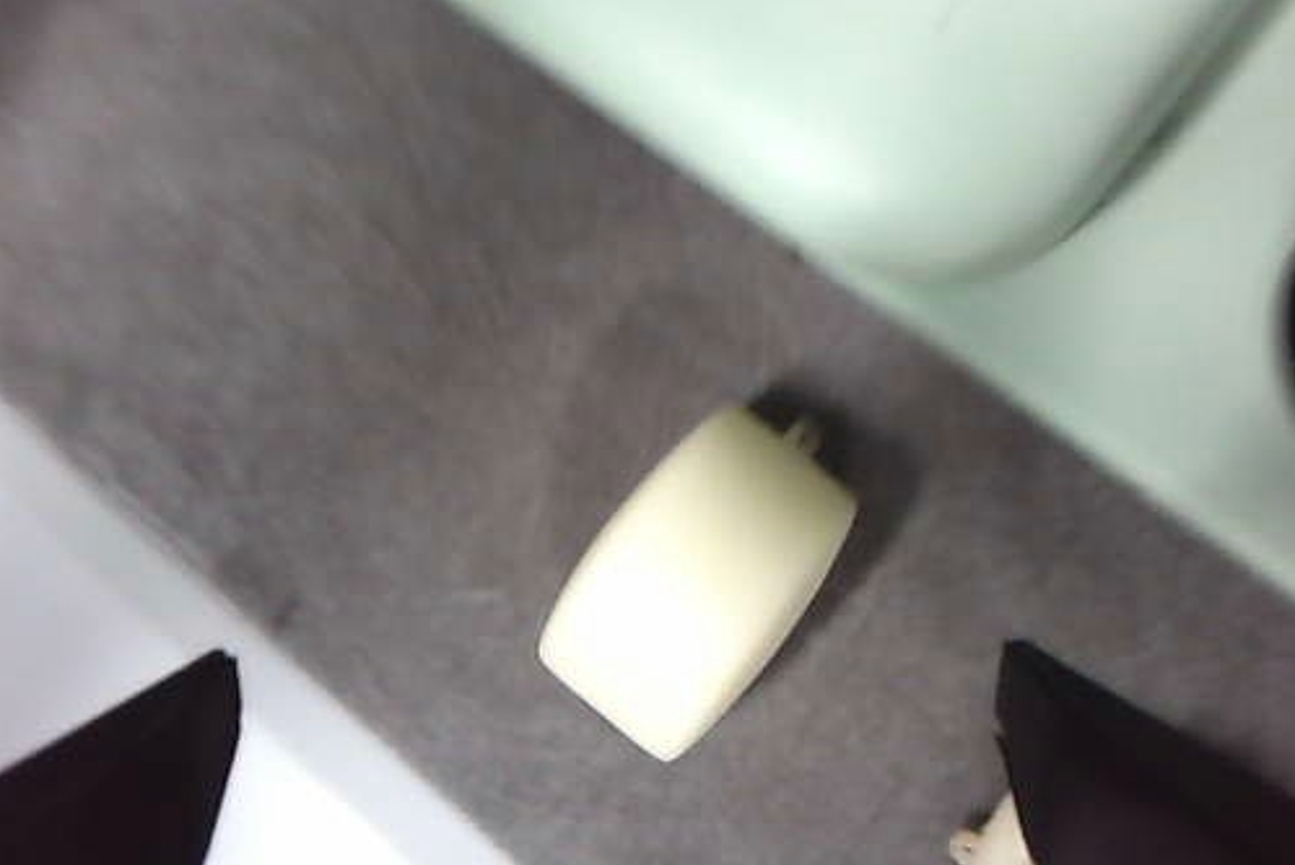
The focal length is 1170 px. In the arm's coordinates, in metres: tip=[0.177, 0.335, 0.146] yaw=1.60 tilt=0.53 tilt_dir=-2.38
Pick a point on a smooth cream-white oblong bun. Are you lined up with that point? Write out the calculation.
Smooth cream-white oblong bun: at (699, 577)
Spot straight below the gripper: (796, 585)
Error right in the image ≈ -0.016 m
Error up in the image ≈ 0.000 m
Image right, in the arm's axes = (cos(yaw), sin(yaw)) = (cos(1.60), sin(1.60)) = (-0.029, 1.000)
Image up, in the arm's axes = (-sin(yaw), cos(yaw)) = (-1.000, -0.029)
Move = error right × image right + error up × image up = -0.016 × (-0.029, 1.000) + 0.000 × (-1.000, -0.029) = (0.000, -0.016) m
Goal = tip + move = (0.177, 0.335) + (0.000, -0.016) = (0.177, 0.319) m
Length of the move = √(0.000² + (-0.016)²) = 0.016 m
Lined up (within 0.02 m)? 0.016 < 0.02, so yes
